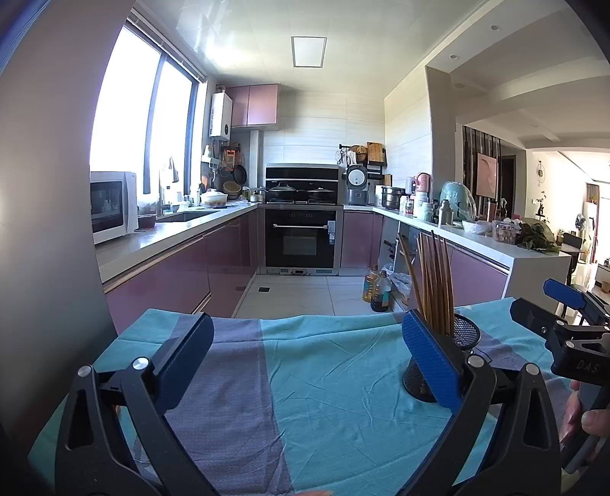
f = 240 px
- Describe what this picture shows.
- A kitchen with glossy purple cabinets and pale countertops is seen from behind a cloth-covered table, with black and blue gripper jaws in the foreground.
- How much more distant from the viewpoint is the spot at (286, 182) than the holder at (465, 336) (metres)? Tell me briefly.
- 2.48 meters farther.
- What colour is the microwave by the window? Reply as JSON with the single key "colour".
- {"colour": "white"}
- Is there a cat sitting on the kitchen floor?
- No, there isn't.
